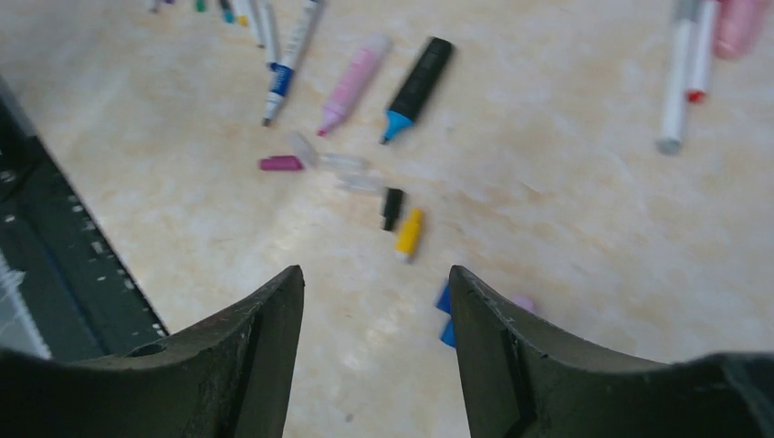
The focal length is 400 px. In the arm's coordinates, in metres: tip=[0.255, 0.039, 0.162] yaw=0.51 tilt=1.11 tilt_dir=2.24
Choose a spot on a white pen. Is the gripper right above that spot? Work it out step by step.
White pen: at (297, 45)
Spot straight below the gripper: (441, 293)
Offset right in the image ≈ -0.129 m
Offset up in the image ≈ 0.229 m
Image right, in the arm's axes = (cos(yaw), sin(yaw)) = (cos(0.51), sin(0.51)) = (0.873, 0.488)
Image up, in the arm's axes = (-sin(yaw), cos(yaw)) = (-0.488, 0.873)
Move = offset right × image right + offset up × image up = -0.129 × (0.873, 0.488) + 0.229 × (-0.488, 0.873) = (-0.224, 0.137) m
Goal = tip + move = (0.255, 0.039) + (-0.224, 0.137) = (0.031, 0.176) m
Distance to move = √((-0.224)² + 0.137²) = 0.263 m
Lined up (within 0.02 m)? 0.263 ≥ 0.02, so no
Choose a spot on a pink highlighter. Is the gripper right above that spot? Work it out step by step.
Pink highlighter: at (366, 59)
Spot straight below the gripper: (441, 293)
Offset right in the image ≈ -0.058 m
Offset up in the image ≈ 0.197 m
Image right, in the arm's axes = (cos(yaw), sin(yaw)) = (cos(0.51), sin(0.51)) = (0.873, 0.488)
Image up, in the arm's axes = (-sin(yaw), cos(yaw)) = (-0.488, 0.873)
Move = offset right × image right + offset up × image up = -0.058 × (0.873, 0.488) + 0.197 × (-0.488, 0.873) = (-0.147, 0.144) m
Goal = tip + move = (0.255, 0.039) + (-0.147, 0.144) = (0.108, 0.183) m
Distance to move = √((-0.147)² + 0.144²) = 0.206 m
Lined up (within 0.02 m)? 0.206 ≥ 0.02, so no
